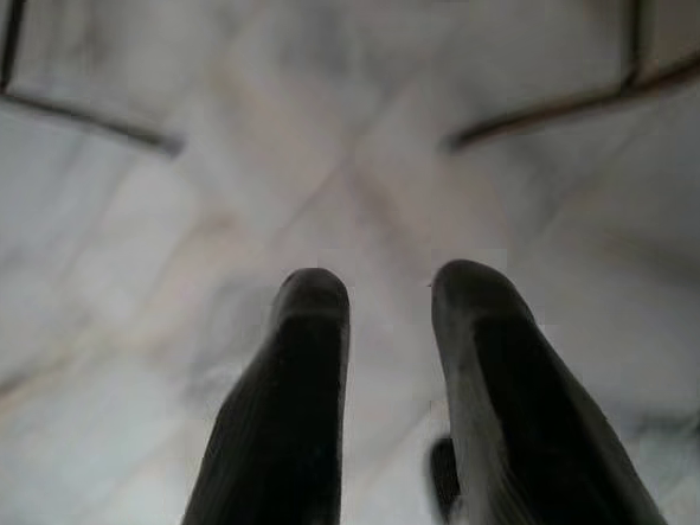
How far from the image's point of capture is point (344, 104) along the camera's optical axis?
2.595ft

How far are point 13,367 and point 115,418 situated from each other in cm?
21.0

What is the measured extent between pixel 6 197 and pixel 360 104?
63.5 centimetres

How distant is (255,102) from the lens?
802mm

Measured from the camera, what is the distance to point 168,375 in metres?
0.737

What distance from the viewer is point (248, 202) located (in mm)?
771

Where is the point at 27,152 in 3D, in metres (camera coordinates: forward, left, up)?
(0.848, 0.562, 0.192)

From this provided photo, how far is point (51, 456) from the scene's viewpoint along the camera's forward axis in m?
0.770

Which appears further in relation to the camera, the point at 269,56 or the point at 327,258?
the point at 269,56

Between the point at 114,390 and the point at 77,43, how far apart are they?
607mm

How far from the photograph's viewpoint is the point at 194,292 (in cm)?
75.3

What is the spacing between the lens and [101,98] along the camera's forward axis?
2.742 feet

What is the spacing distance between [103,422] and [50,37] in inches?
26.71

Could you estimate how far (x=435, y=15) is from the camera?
2.659ft

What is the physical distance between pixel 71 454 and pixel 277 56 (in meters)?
0.726

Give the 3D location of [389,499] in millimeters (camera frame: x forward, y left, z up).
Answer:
(634, -53, -317)

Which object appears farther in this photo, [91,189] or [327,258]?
[91,189]

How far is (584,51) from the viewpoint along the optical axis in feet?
2.587

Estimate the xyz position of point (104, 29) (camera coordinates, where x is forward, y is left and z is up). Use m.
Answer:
(0.852, 0.430, 0.409)

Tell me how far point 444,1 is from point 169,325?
27.56 inches
